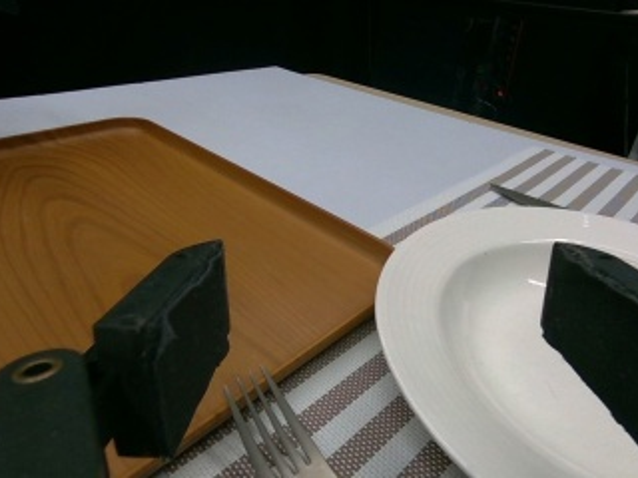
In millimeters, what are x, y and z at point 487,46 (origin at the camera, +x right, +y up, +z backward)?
(684, 782, -1708)

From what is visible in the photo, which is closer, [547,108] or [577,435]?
[577,435]

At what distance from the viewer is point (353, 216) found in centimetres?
32.3

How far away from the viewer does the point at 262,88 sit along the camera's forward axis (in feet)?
2.111

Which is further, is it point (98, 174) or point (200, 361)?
point (98, 174)

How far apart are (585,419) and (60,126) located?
1.731 feet

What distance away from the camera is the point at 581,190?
365 millimetres

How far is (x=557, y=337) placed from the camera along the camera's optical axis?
87 mm

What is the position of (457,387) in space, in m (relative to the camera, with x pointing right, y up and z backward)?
(0.051, -0.055, -0.156)

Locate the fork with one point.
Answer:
[302,465]

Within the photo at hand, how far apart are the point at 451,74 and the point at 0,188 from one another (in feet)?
5.794

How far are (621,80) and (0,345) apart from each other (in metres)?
1.844

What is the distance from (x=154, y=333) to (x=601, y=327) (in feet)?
0.246

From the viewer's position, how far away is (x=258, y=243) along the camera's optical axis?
283 millimetres

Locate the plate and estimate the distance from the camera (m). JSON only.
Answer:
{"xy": [527, 329], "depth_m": 0.217}

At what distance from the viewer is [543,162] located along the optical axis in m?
0.419

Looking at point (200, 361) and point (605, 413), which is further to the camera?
point (605, 413)

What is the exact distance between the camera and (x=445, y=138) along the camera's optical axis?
1.563ft

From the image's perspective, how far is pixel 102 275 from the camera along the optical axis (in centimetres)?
25.3
